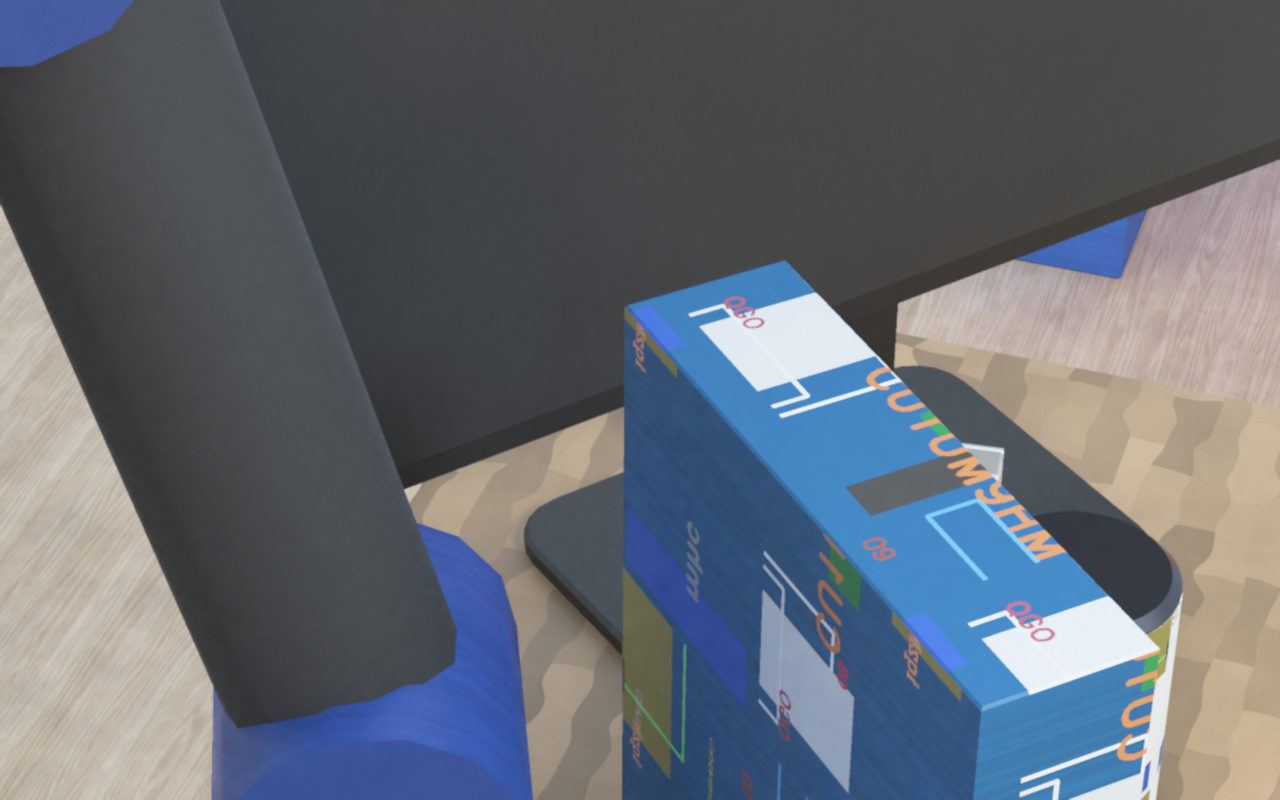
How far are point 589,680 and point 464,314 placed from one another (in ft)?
0.638

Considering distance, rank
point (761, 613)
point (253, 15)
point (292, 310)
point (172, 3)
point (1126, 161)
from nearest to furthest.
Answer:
1. point (172, 3)
2. point (292, 310)
3. point (761, 613)
4. point (253, 15)
5. point (1126, 161)

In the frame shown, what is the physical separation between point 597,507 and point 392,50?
1.077ft

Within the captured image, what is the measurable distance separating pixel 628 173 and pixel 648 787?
0.791ft

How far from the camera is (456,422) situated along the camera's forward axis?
48.93 inches

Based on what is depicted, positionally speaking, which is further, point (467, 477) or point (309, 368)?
point (467, 477)

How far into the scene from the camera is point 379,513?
95.3 cm

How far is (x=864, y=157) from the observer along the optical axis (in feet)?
4.232

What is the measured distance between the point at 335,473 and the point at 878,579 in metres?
0.150

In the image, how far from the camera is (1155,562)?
1232 millimetres

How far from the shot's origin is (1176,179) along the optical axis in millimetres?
1399

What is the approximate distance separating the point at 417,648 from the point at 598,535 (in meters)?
0.429

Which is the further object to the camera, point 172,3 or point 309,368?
point 309,368

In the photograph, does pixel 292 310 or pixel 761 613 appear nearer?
pixel 292 310

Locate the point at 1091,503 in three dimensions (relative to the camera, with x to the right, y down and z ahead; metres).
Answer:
(0.187, 0.043, 1.422)

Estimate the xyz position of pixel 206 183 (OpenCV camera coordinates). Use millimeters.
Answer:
(-110, -55, 871)

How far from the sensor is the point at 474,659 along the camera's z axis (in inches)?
39.53

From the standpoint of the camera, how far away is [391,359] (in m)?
1.209

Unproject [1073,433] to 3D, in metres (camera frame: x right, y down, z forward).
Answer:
(0.186, 0.014, 1.477)

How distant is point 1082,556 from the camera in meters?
1.235

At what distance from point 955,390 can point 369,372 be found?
14.24 inches

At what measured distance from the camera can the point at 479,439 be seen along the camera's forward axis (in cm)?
125.4

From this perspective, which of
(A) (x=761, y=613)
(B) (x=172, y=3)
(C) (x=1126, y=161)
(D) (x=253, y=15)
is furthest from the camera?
(C) (x=1126, y=161)
